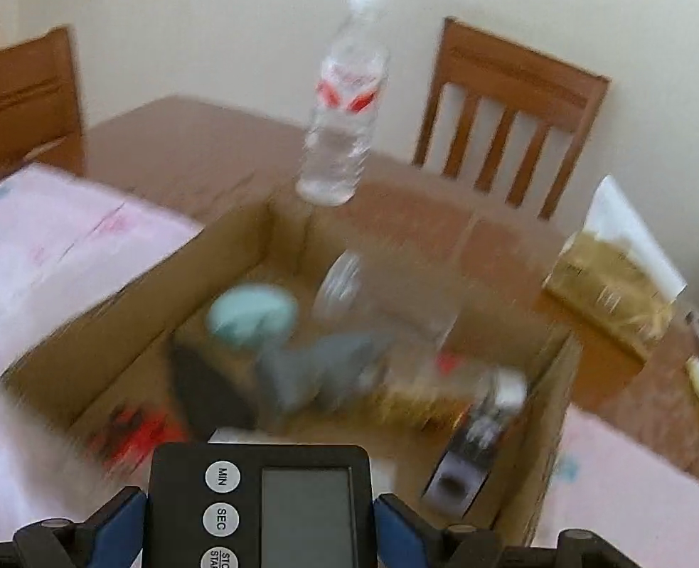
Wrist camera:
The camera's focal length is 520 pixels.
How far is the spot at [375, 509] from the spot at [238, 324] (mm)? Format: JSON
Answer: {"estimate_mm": 219}
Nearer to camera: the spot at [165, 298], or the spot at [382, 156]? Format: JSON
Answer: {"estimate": "spot at [165, 298]"}
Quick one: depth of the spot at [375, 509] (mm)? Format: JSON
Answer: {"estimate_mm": 131}
